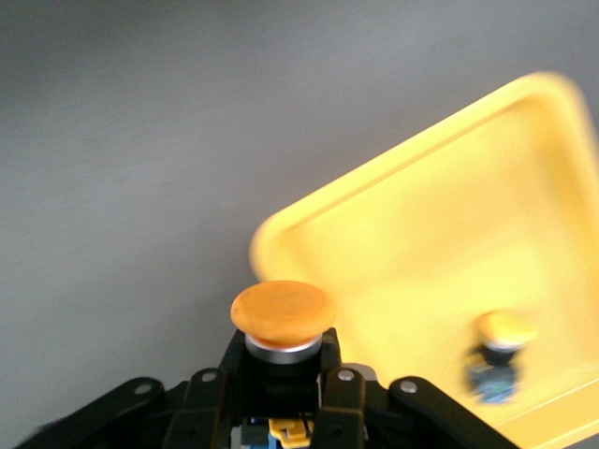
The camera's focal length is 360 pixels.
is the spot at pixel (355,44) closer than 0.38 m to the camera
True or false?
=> true
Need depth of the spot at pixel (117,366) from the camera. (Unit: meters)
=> 0.341
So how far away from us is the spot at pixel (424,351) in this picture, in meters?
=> 0.343
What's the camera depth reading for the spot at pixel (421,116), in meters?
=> 0.286
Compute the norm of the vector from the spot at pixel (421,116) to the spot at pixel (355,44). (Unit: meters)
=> 0.076
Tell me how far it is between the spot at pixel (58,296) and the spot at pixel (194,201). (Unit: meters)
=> 0.155
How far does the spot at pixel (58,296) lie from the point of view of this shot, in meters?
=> 0.321
